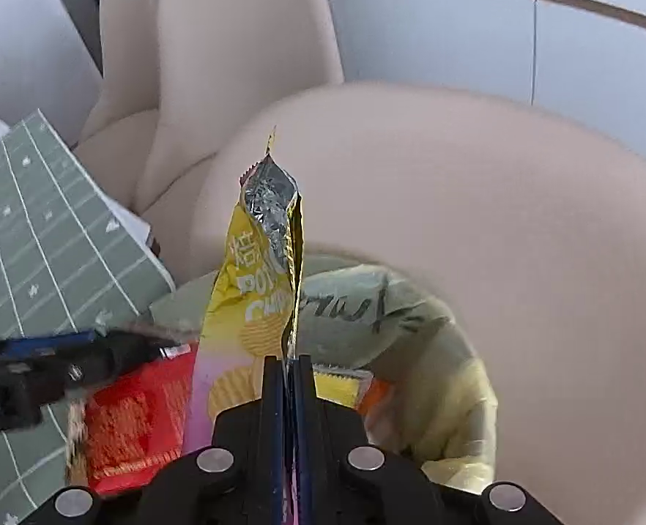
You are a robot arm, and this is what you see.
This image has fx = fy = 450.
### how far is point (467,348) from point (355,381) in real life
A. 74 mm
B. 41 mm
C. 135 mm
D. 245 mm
A.

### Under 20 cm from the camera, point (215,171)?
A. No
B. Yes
A.

